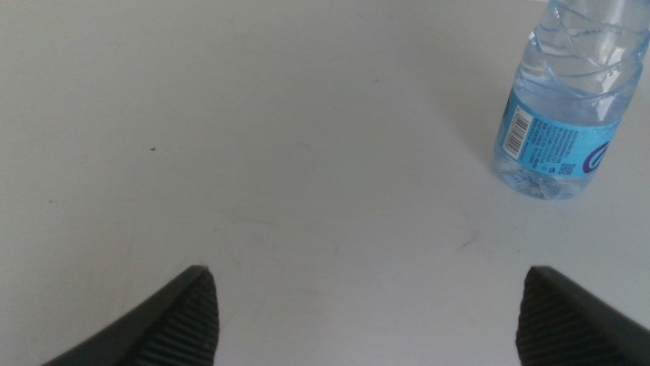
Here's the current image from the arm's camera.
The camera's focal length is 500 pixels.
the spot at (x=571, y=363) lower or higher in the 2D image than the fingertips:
lower
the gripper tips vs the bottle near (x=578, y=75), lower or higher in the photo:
lower
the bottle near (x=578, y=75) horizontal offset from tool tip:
0.12 m to the right
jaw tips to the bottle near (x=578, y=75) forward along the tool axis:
0.17 m
